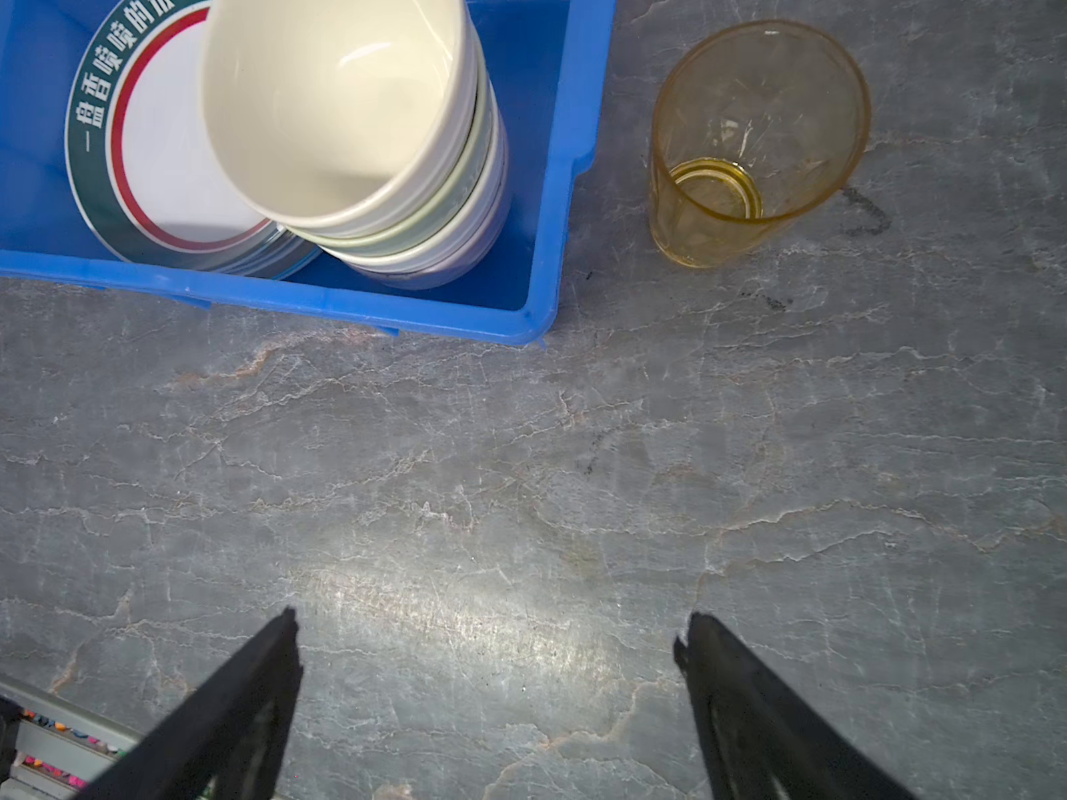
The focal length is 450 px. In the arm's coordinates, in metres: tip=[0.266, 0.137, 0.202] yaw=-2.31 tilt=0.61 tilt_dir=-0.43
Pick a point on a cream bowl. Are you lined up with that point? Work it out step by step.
Cream bowl: pixel (335, 85)
Spot straight below the gripper: (550, 505)
Offset right in the image ≈ -0.087 m
Offset up in the image ≈ 0.191 m
Image right, in the arm's axes = (cos(yaw), sin(yaw)) = (cos(-2.31), sin(-2.31)) = (-0.674, -0.739)
Image up, in the arm's axes = (-sin(yaw), cos(yaw)) = (0.739, -0.674)
Move = offset right · image right + offset up · image up = -0.087 · (-0.674, -0.739) + 0.191 · (0.739, -0.674) = (0.200, -0.064) m
Target = tip + move = (0.266, 0.137) + (0.200, -0.064) = (0.466, 0.073) m
Length of the move = √(0.200² + (-0.064)²) = 0.210 m
Lined up (within 0.02 m)? 0.210 ≥ 0.02, so no
